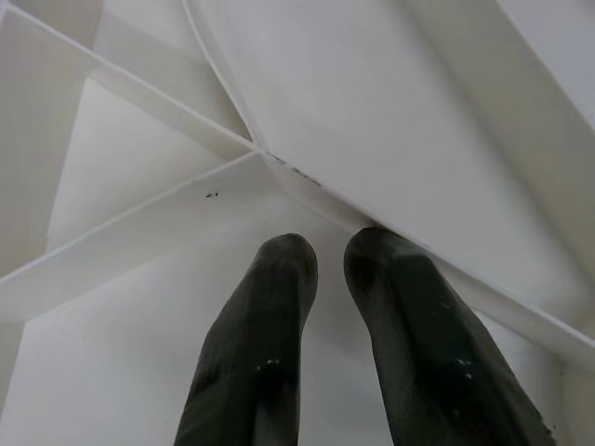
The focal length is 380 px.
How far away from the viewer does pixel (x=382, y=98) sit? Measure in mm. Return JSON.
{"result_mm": 150}
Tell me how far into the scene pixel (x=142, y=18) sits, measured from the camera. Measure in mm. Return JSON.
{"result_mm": 154}
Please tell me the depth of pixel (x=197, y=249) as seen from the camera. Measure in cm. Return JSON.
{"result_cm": 12.5}
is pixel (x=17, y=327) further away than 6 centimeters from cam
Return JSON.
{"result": true}
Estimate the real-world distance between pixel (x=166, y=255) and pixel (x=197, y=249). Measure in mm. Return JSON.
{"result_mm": 12}
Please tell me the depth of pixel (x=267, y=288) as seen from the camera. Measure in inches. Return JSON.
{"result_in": 2.7}
